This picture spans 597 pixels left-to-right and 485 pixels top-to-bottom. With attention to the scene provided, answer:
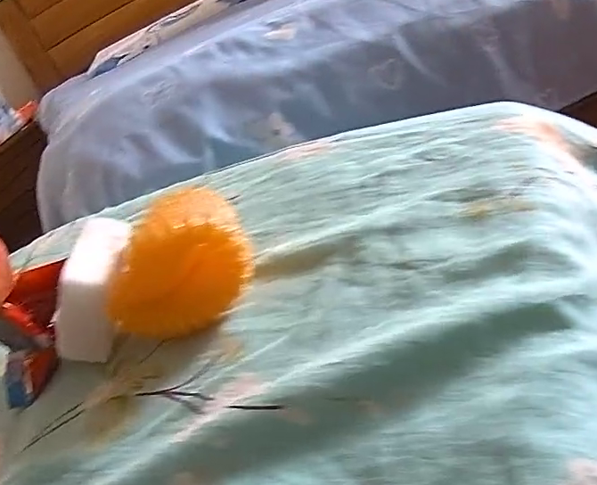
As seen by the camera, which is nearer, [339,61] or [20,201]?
[339,61]

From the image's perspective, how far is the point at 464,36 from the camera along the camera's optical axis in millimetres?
623

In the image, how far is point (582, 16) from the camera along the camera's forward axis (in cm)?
67.9

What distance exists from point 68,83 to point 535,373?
2.343 m

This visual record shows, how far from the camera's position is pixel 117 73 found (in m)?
1.596

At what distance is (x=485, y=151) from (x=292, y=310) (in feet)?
0.453

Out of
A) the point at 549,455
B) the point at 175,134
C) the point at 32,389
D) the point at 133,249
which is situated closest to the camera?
the point at 549,455

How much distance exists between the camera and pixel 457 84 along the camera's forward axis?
0.631 m

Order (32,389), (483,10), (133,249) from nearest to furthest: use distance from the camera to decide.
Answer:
(133,249), (32,389), (483,10)

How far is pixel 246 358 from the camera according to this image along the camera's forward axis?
0.221 m

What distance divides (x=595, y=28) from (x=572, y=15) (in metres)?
0.055

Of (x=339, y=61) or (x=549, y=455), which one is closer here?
(x=549, y=455)

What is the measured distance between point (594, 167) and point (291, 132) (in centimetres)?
32.5

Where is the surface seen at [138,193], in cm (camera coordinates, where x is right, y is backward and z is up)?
(-15.4, -52.4, 5.4)

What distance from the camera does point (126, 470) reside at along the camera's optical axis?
190mm

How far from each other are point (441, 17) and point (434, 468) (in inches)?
23.71

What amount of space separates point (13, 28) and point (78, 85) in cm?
63.5

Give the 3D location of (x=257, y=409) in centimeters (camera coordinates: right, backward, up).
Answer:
(-1.4, -18.2, -5.7)

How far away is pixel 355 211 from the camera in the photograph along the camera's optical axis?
0.284m

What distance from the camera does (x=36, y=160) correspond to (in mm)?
2045

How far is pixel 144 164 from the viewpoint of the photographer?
536 mm

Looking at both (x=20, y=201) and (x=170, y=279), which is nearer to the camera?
(x=170, y=279)

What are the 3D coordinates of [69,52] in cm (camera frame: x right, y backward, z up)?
(-99.0, -220.9, 90.5)
